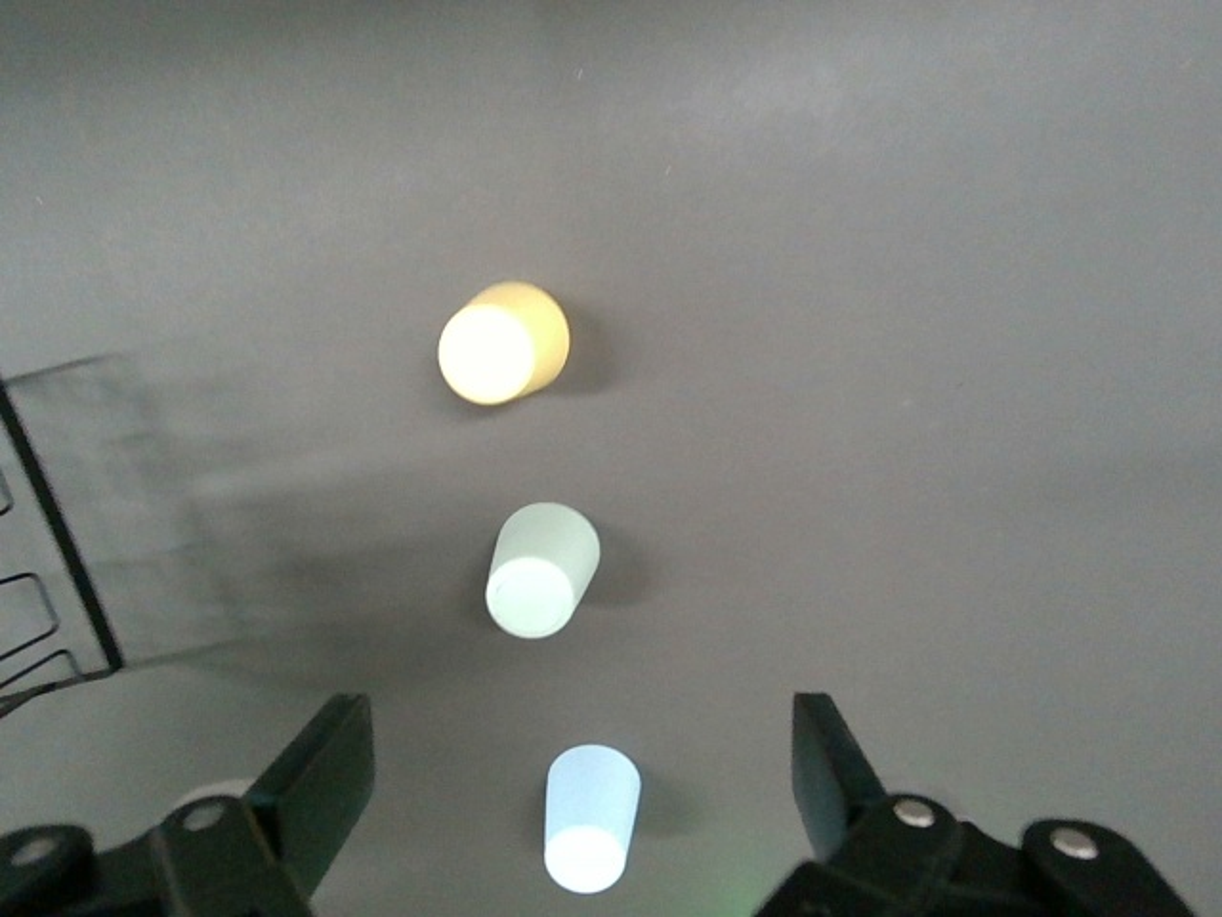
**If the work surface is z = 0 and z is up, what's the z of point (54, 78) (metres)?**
Relative to the work surface, the height of point (54, 78) is 0.000 meters.

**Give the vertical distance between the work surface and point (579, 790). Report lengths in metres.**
Relative to the work surface, the height of point (579, 790) is 0.045 meters.

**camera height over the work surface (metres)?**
The camera is 0.512 meters above the work surface.

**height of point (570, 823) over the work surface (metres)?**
Point (570, 823) is 0.081 meters above the work surface.

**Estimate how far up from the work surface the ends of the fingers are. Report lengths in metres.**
To bring its tips level with the work surface, the hand must descend 0.371 meters.

